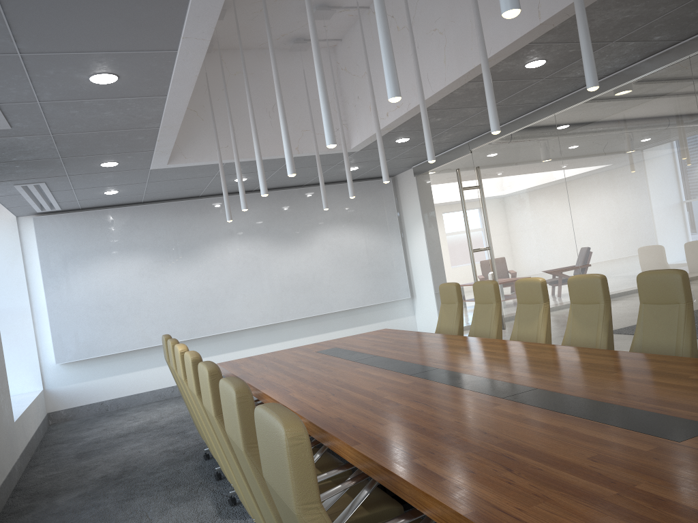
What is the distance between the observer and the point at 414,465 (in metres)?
2.68

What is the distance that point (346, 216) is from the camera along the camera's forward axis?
39.2 feet

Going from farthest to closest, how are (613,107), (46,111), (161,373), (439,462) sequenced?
(161,373) → (613,107) → (46,111) → (439,462)

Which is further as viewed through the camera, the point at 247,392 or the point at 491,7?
the point at 491,7

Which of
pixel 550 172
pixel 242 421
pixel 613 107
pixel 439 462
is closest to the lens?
pixel 242 421

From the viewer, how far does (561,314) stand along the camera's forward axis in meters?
8.36

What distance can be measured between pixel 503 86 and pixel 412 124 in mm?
1465

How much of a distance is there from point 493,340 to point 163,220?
6955 millimetres

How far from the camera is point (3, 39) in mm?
3660

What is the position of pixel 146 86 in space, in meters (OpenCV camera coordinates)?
(-1.63, -1.41, 4.87)

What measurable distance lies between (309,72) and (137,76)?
4.36 metres

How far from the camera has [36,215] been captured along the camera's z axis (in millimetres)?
10165

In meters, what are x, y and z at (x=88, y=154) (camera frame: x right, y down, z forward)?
(-2.91, -1.19, 6.74)

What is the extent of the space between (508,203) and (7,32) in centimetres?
708

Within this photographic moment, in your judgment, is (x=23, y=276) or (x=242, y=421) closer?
(x=242, y=421)

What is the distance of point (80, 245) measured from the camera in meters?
10.2

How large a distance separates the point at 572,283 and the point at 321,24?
4.73 meters

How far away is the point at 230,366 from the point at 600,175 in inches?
195

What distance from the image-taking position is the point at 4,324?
32.3 feet

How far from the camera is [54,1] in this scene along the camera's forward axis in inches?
130

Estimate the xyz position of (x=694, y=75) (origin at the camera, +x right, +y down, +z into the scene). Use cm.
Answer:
(344, -186, 602)

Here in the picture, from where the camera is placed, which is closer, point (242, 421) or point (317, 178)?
point (242, 421)

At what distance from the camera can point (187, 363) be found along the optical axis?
13.6ft
